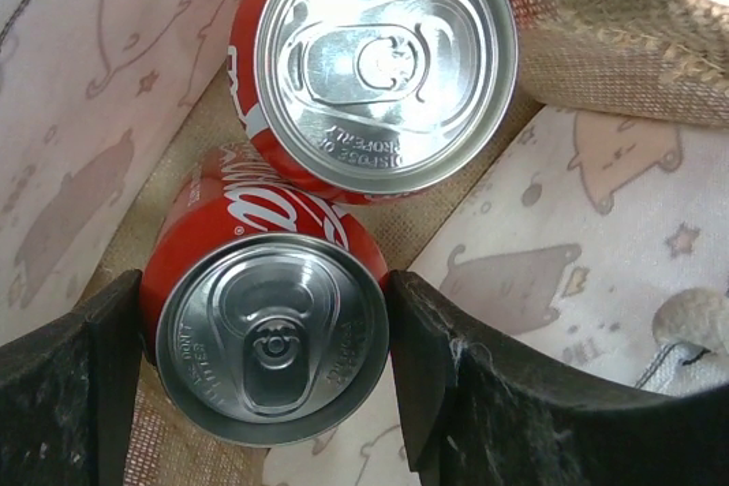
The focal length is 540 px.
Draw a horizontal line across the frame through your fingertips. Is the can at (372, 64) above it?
Yes.
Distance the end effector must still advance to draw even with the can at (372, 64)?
Counting only the direction the gripper points, the can at (372, 64) is ahead of the jaw tips by 0.9 cm.
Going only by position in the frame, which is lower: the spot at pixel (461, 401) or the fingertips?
In the frame, the spot at pixel (461, 401) appears lower than the fingertips.
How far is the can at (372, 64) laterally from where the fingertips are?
To be in line with the can at (372, 64), the fingertips should slide 2.2 cm right.
